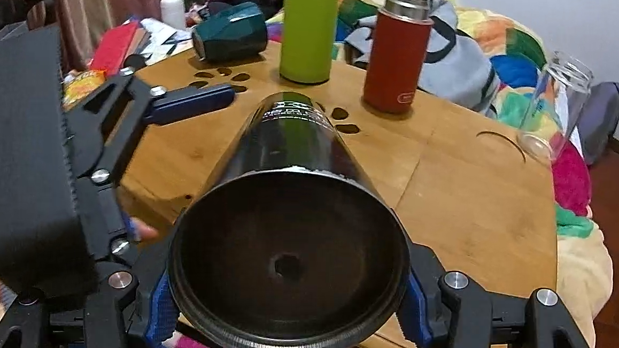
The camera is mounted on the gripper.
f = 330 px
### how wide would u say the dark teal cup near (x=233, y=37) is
About 9.7 centimetres

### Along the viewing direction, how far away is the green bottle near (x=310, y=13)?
About 34.9 centimetres

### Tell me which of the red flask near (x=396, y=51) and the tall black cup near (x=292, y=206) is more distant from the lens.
The red flask

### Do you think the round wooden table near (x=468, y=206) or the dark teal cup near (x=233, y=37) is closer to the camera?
The round wooden table

